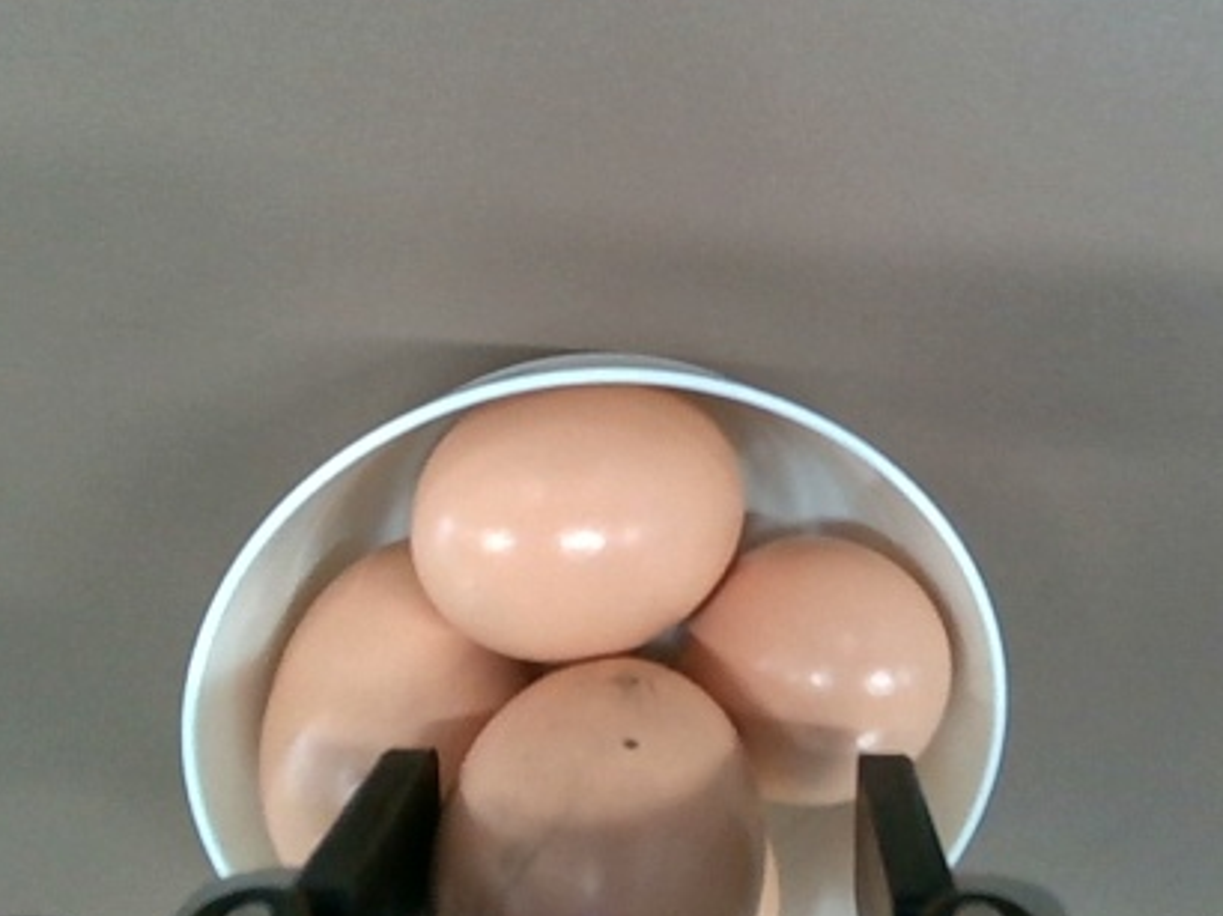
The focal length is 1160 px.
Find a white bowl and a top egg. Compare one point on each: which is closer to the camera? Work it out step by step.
White bowl: at (970, 631), depth ≈ 17.6 cm
Top egg: at (601, 893), depth ≈ 13.1 cm
Compare the depths: 13.1 < 17.6
Closer: top egg
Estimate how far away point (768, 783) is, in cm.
17.4
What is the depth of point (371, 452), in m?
0.17
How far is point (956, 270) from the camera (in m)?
0.20
